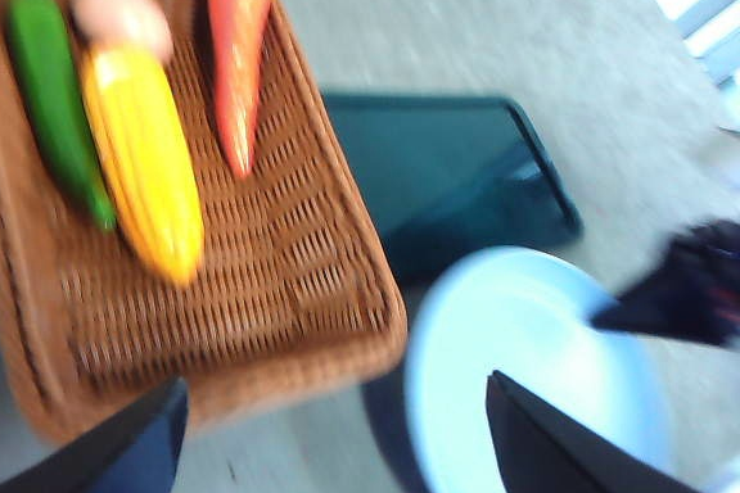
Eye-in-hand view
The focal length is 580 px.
(1) Tell me the sideways offset of the shallow brown woven basket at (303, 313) relative to the end effector.
(a) left by 2.2 cm (b) right by 2.2 cm
Solution: a
(2) What's the distance between the gripper's fingertips and the orange carrot?
(a) 15.2 cm (b) 30.1 cm (c) 42.4 cm (d) 21.4 cm
Solution: b
(3) Which is closer to the hand's fingertips, the long green vegetable or the flat black tray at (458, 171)?
(a) the flat black tray (b) the long green vegetable
Solution: b
(4) If the end effector travels 9 cm straight along where it's pointed, does it stop short of the shallow brown woven basket?
(a) No (b) Yes
Solution: b
